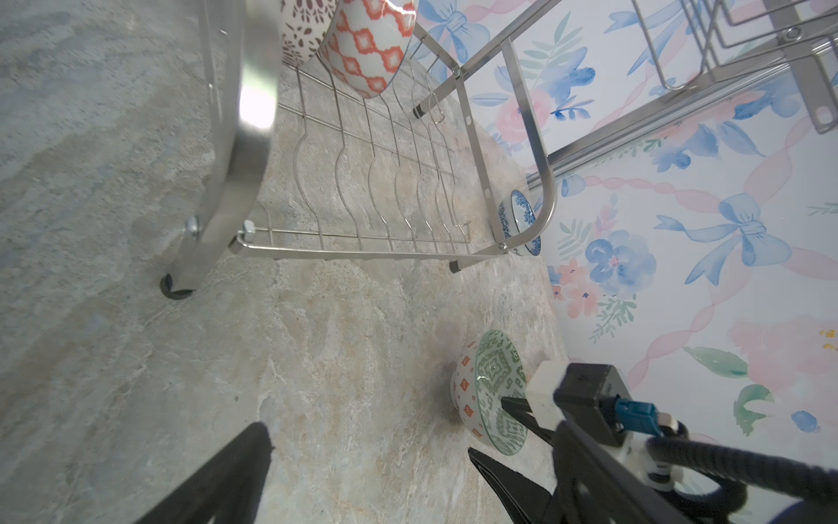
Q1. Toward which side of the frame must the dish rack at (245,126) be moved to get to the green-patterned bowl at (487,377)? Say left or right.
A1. right

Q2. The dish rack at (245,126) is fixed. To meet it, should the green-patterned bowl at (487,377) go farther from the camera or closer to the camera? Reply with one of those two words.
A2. closer

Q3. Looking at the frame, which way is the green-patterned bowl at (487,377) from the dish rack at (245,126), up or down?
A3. down

